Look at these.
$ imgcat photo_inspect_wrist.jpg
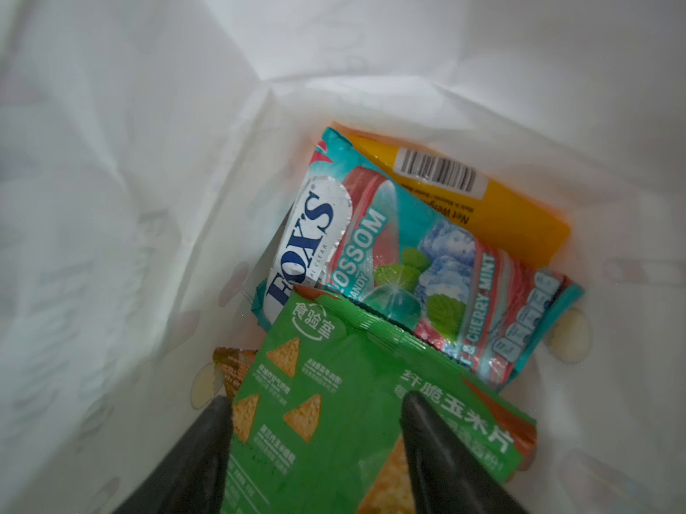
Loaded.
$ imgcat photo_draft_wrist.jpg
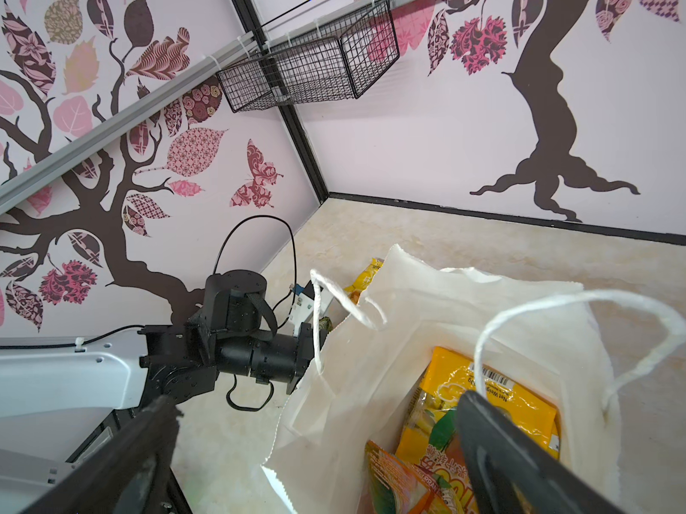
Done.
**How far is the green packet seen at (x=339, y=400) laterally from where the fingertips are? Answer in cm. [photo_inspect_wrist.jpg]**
1.3 right

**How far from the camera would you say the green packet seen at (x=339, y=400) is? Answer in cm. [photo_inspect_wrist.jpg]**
13.7

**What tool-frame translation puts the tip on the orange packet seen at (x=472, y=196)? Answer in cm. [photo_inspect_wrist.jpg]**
8.2 right; 4.2 up; 7.9 forward

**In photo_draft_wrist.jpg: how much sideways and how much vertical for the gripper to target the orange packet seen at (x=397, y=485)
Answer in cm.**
8.8 right; 26.2 down

